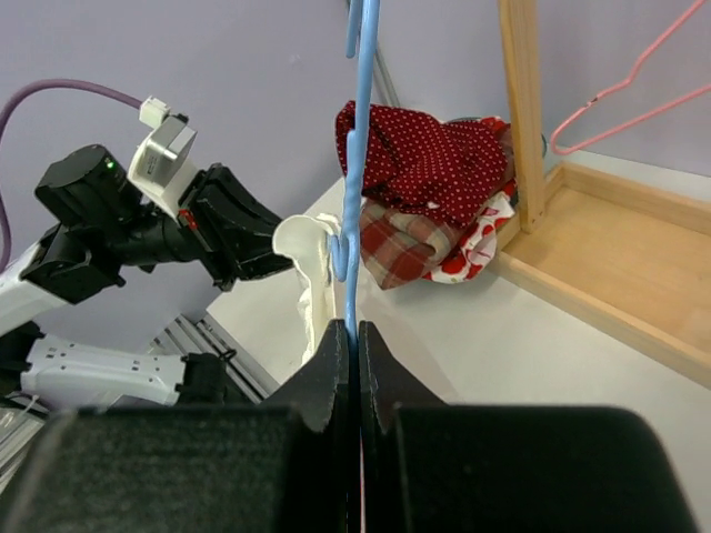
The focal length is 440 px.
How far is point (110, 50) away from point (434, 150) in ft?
1.780

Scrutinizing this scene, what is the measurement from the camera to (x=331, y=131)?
1.044 metres

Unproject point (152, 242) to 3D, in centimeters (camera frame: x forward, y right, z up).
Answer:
(39.3, -18.8, 2.6)

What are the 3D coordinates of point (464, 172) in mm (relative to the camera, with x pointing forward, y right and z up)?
(642, 155, 146)

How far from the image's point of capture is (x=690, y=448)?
1.639 feet

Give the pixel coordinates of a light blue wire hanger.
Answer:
[353,200]

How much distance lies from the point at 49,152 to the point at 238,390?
492 millimetres

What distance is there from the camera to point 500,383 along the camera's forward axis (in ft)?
2.046

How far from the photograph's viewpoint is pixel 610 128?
76.0 centimetres

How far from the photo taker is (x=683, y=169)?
2.374 ft

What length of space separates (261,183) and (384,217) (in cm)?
37.4

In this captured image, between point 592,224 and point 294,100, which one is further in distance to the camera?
point 294,100

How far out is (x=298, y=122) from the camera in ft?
3.192

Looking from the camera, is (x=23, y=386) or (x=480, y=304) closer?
(x=23, y=386)

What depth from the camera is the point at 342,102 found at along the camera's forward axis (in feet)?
3.378

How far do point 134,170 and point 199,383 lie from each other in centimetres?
40.3

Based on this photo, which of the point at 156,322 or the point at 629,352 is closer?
the point at 629,352

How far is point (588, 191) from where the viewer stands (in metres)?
0.758
